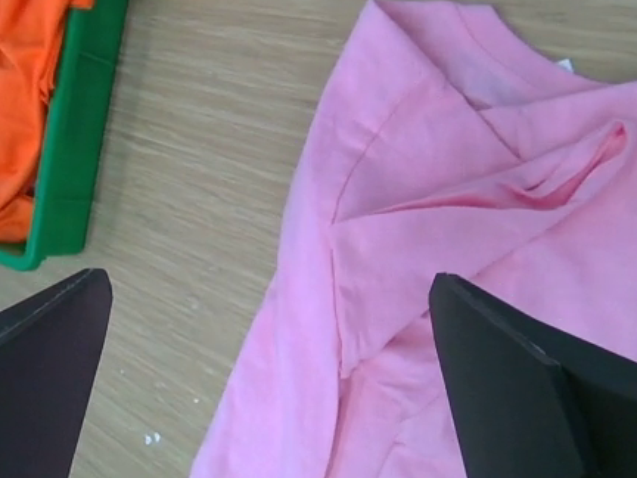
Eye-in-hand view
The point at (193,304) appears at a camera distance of 442mm.
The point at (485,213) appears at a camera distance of 332mm.
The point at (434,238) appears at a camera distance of 344mm.
